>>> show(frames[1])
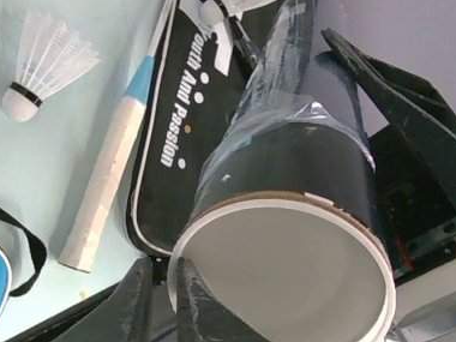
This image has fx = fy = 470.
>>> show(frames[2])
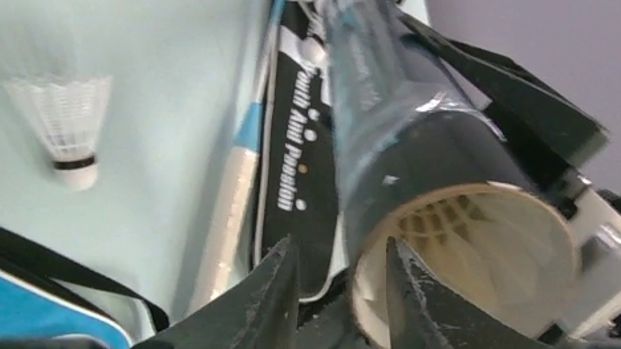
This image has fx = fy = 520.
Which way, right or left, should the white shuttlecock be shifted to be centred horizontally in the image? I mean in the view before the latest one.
right
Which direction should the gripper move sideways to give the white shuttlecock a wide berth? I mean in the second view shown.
right
